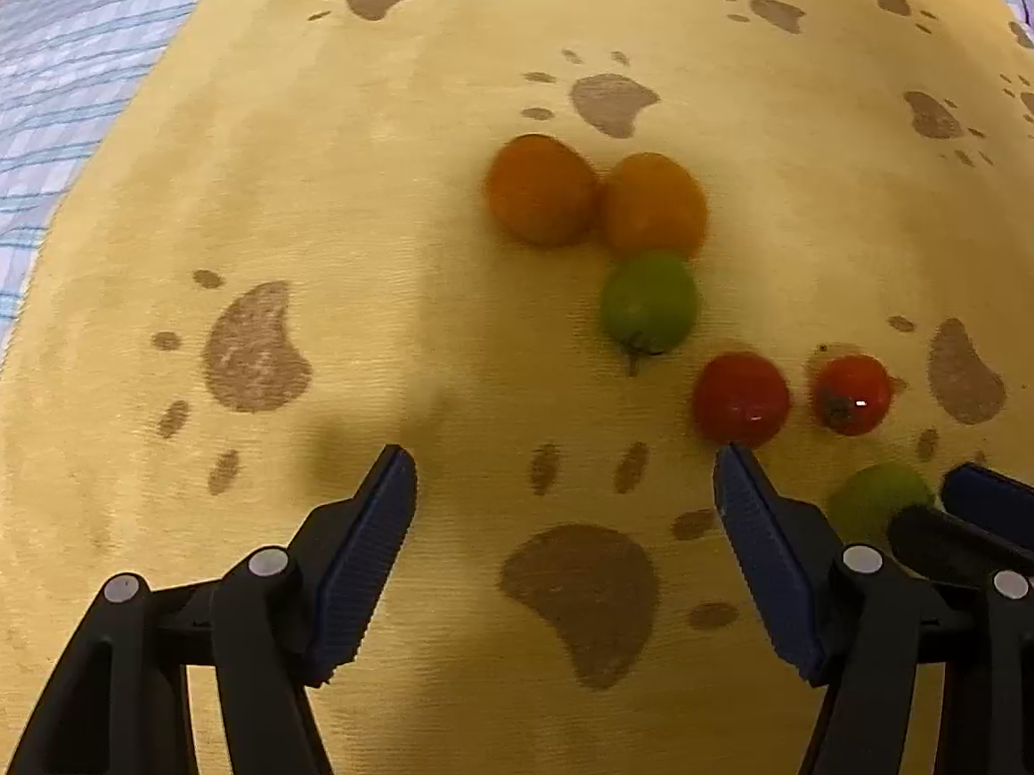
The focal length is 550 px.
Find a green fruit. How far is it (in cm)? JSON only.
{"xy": [647, 297], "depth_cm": 15.1}
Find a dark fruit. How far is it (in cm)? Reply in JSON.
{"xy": [741, 395], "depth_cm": 14.2}
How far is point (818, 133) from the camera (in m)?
0.229
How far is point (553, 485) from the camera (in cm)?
14.2
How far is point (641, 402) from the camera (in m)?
0.157
